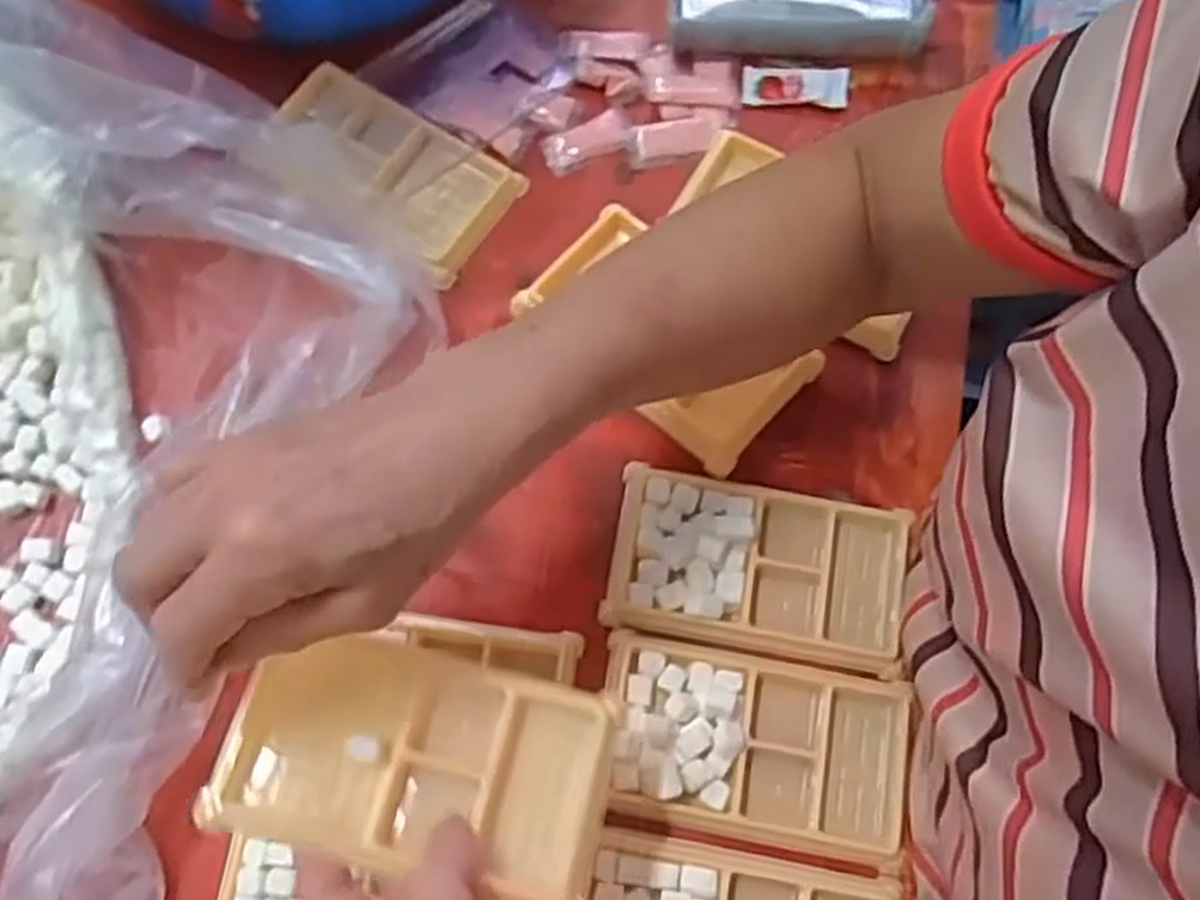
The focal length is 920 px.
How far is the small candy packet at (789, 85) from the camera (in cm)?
52.0
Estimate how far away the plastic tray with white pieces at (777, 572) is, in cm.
43.0
